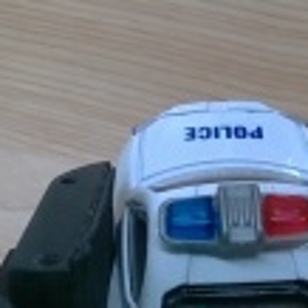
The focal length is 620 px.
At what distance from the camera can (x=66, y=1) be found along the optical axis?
0.541 ft

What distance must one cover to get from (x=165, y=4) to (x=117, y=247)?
0.088 m

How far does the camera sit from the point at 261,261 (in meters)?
0.078

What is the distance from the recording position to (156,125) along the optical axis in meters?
0.097

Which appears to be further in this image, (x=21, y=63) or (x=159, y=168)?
(x=21, y=63)

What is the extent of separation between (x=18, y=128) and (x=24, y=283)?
0.273ft

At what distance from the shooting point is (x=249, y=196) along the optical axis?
78 millimetres

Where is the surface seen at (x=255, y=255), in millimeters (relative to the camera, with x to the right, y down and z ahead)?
(13, 13, 78)

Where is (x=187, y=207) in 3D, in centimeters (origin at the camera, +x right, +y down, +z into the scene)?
(0.5, 0.7, 8.0)

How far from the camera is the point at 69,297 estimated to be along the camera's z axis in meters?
0.070

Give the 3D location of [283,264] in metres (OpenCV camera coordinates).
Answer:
(0.017, 0.014, 0.077)

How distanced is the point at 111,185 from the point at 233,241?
2.6 cm

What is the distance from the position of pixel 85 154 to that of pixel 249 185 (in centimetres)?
6.9

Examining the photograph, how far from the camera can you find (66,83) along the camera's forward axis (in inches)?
5.99

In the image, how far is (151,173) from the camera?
88 millimetres

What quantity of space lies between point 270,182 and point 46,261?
0.033 m

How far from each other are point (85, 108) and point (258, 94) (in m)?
0.041

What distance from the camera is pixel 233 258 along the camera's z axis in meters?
0.078

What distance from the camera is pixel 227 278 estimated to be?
0.077 meters

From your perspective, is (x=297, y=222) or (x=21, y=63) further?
(x=21, y=63)
